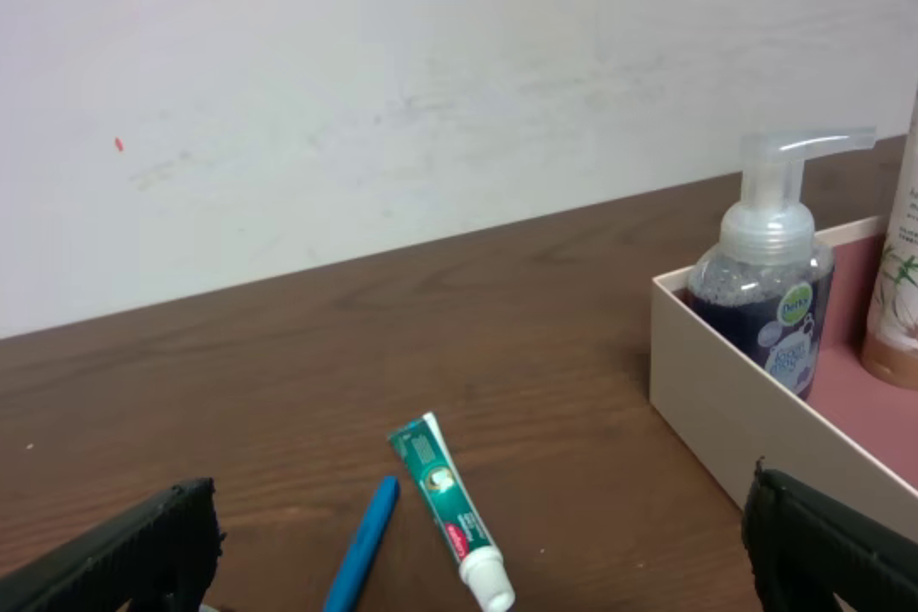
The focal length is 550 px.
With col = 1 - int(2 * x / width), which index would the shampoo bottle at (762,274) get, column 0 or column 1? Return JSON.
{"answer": "column 0"}
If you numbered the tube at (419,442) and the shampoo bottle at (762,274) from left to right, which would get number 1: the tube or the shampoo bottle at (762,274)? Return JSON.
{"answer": "the tube"}
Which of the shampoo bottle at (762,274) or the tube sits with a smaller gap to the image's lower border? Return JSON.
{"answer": "the tube"}
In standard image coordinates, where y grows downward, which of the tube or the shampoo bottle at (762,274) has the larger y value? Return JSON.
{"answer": "the tube"}
